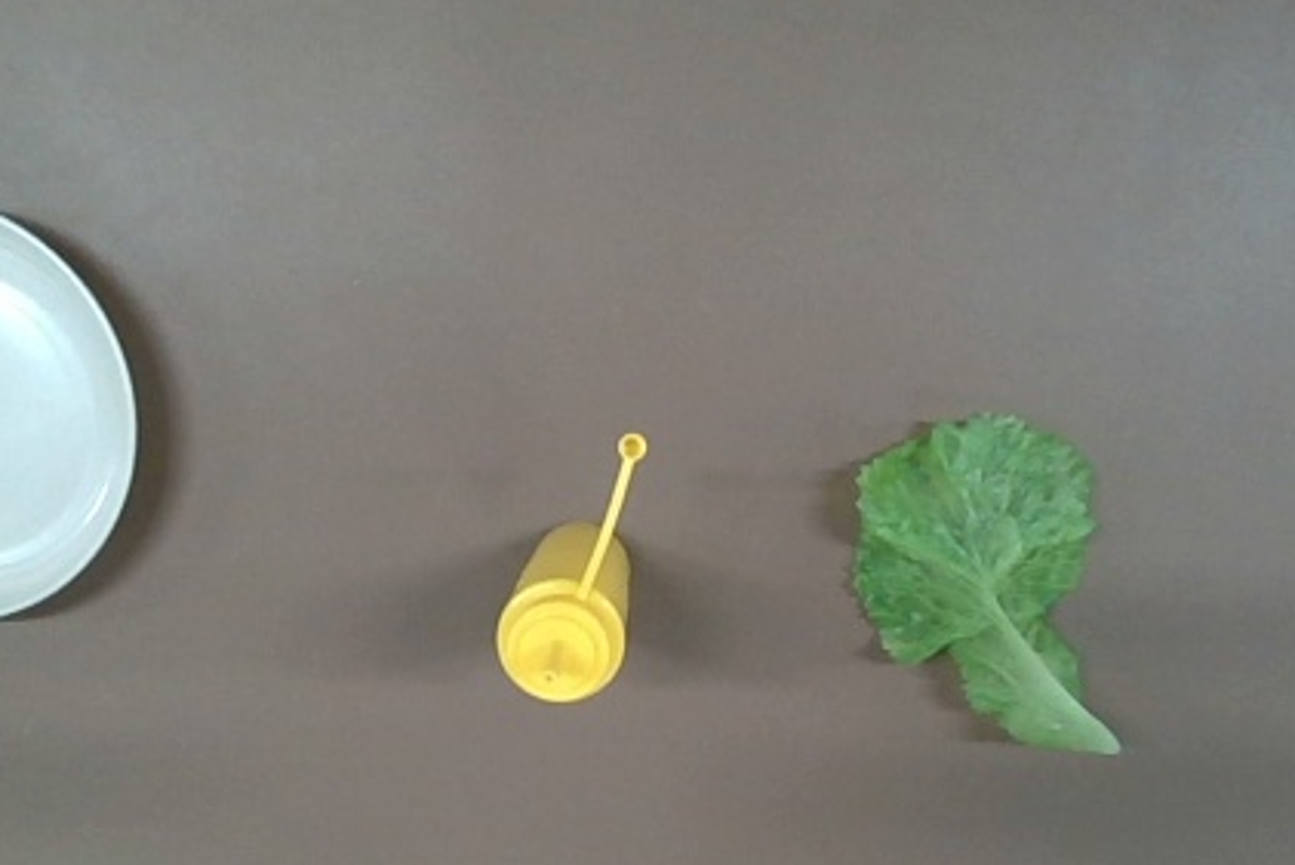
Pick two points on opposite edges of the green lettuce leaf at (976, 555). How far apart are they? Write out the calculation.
True size ≈ 13.8 cm
Endpoints: (963, 424), (992, 715)
Apparent size = √((992 - 963)² + (715 - 424)²) = 292 px
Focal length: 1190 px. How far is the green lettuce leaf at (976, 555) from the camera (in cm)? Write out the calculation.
Depth = focal length × true size / apparent size = 1190 × 13.8 / 292 = 56.2 cm
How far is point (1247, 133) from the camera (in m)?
0.52
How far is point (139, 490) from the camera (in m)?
0.58
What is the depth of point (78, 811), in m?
0.62
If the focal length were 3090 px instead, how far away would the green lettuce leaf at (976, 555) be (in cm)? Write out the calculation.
Depth = focal length × true size / apparent size = 3090 × 13.8 / 292 = 146.0 cm
